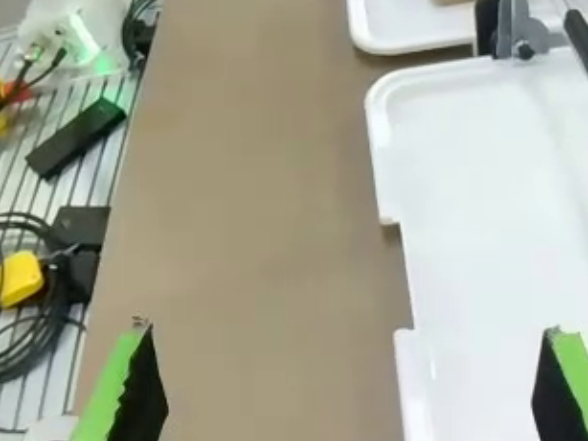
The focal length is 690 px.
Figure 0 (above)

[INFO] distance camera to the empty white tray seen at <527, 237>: 52.6 cm
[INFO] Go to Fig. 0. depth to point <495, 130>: 59.9 cm
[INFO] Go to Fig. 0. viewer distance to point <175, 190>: 64.9 cm
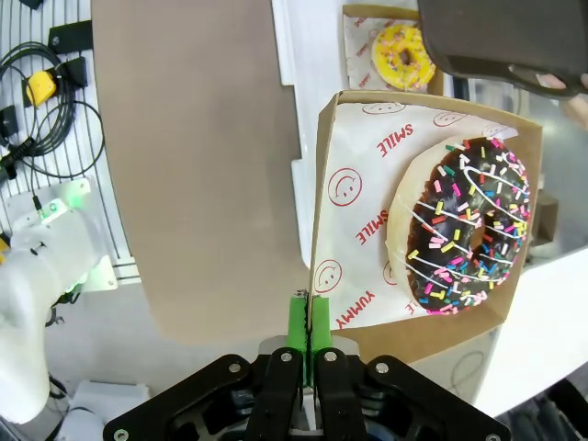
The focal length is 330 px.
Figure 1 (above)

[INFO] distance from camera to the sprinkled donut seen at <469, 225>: 13.8 cm
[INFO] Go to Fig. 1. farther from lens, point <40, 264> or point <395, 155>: Point <40, 264>
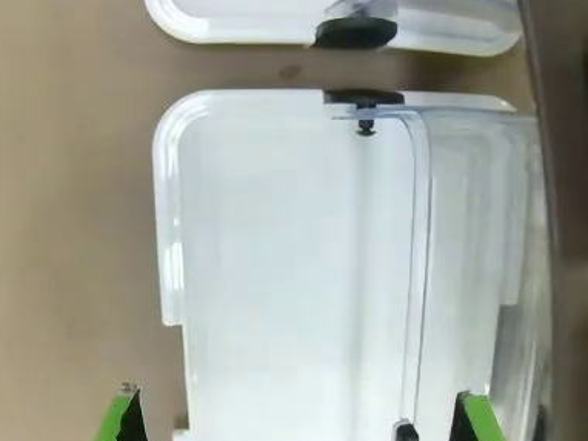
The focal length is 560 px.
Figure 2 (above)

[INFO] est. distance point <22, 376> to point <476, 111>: 45.6 cm
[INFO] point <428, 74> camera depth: 44.6 cm
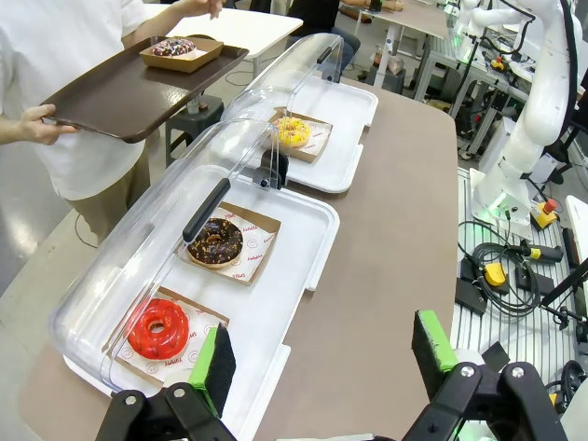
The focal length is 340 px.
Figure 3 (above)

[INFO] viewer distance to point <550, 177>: 217.9 cm
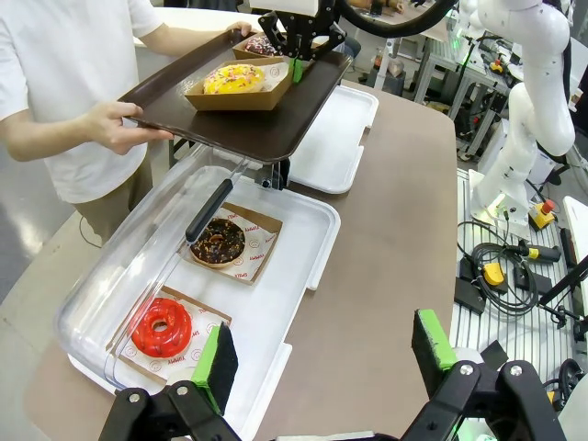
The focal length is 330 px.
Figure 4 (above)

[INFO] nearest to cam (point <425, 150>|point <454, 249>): Point <454, 249>
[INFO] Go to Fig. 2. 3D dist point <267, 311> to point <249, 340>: 2.9 cm
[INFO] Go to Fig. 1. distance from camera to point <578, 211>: 63.3 cm
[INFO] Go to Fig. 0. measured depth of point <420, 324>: 48.9 cm
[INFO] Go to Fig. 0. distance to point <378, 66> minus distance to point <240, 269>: 12.4 cm
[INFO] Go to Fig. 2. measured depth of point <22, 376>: 44.1 cm
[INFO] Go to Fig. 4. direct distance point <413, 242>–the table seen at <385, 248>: 6.7 cm
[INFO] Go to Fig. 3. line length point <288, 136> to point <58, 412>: 68.4 cm
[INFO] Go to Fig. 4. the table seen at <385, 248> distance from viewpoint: 60.3 cm
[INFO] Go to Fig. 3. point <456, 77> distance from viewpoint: 213.8 cm
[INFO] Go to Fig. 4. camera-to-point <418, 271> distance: 57.9 cm
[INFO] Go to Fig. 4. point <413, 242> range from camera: 62.0 cm
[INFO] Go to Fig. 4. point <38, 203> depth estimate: 157.3 cm
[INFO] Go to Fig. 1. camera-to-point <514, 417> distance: 202.0 cm
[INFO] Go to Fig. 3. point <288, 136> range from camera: 73.3 cm
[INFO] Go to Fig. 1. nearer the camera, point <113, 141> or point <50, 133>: Point <113, 141>
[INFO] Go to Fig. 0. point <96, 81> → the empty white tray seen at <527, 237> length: 75.1 cm
